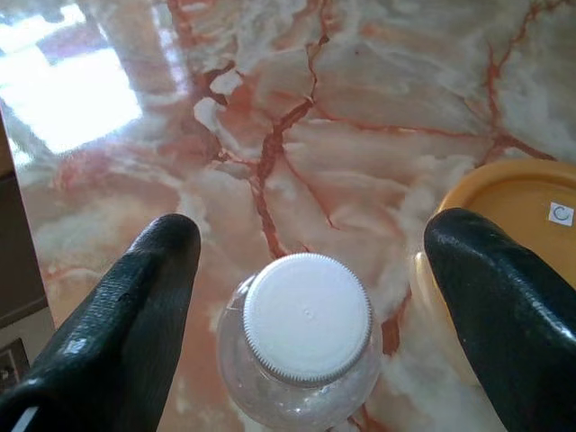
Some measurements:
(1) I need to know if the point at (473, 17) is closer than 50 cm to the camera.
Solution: Yes
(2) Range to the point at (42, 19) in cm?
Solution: 33.8 cm
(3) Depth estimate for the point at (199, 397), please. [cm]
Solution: 18.5 cm
